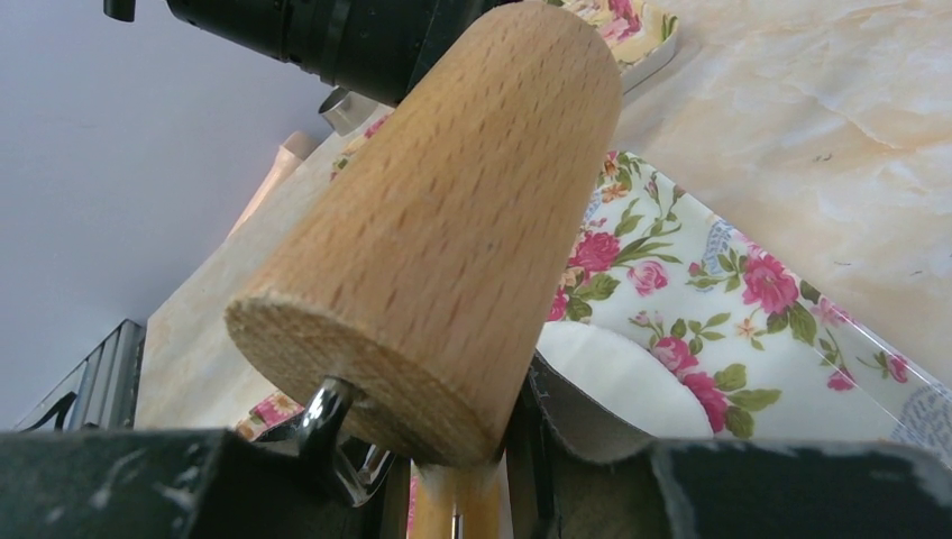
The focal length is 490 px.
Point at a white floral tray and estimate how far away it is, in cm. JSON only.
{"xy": [792, 373], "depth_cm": 16.0}
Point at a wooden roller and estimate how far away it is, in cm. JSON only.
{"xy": [394, 302], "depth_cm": 7.1}
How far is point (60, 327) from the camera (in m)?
0.620
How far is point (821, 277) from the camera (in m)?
0.175
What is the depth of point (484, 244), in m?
0.083
